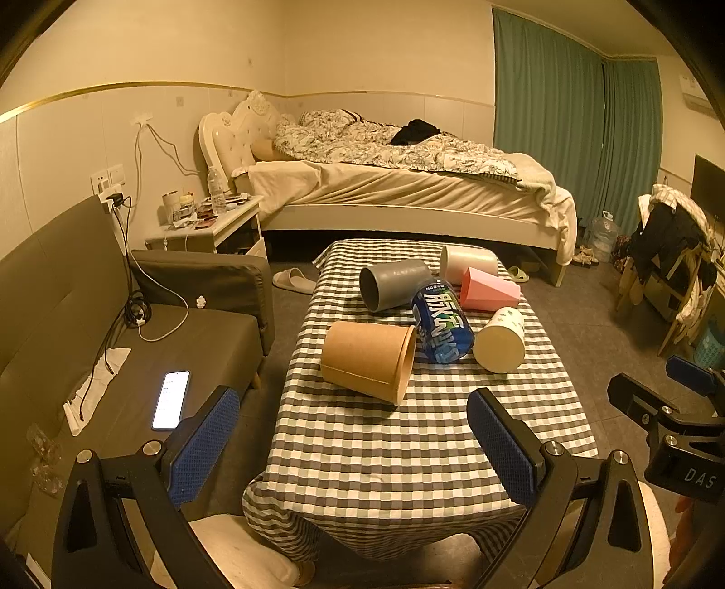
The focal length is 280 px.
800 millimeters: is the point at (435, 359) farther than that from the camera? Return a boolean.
False

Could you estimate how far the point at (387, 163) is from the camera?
I'd estimate 1277 millimeters.

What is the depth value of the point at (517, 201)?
1202 millimeters, roughly.

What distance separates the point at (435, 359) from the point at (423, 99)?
~2767 millimeters

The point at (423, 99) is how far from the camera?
Its depth is about 2058 millimeters.

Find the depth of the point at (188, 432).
Around 73 millimeters.

